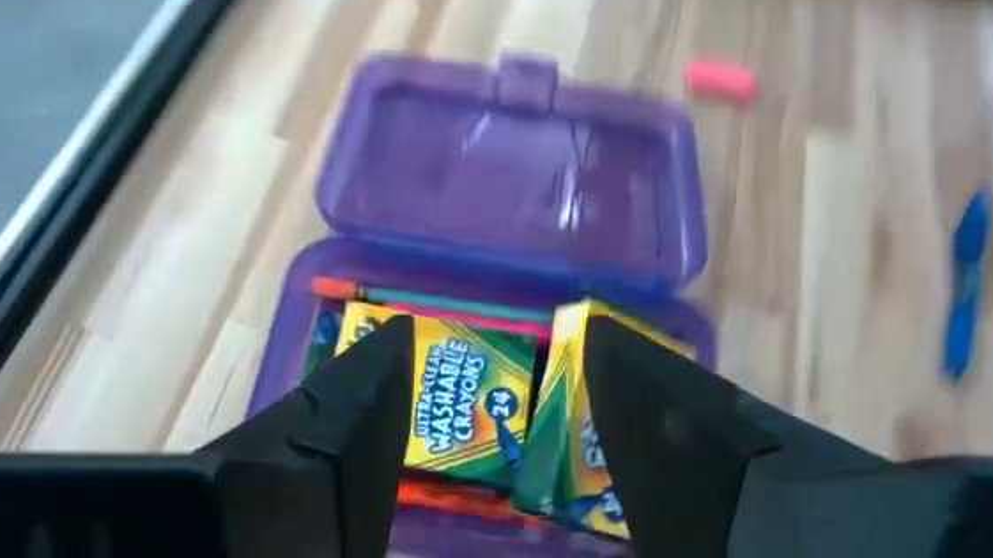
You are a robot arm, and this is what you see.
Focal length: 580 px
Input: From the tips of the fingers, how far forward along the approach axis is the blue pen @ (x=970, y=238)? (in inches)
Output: Approx. 9.8 in.
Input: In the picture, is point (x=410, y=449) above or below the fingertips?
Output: In the picture, point (x=410, y=449) is below the fingertips.
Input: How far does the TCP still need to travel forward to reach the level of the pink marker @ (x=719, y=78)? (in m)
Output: Around 0.325 m to go.
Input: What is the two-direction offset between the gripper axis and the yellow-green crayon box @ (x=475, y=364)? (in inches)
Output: Shift 0.1 in to the left and 3.8 in down.
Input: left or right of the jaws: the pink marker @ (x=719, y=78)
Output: I'm going with right.
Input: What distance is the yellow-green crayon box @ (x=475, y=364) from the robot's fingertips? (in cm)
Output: That's about 17.8 cm.
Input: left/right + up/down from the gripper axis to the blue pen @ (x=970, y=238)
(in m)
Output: In the gripper's frame, pointing the fingers straight at the blue pen @ (x=970, y=238) calls for a shift of 0.320 m to the right and 0.066 m down.
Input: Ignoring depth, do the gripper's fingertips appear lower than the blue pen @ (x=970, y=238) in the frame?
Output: Yes.
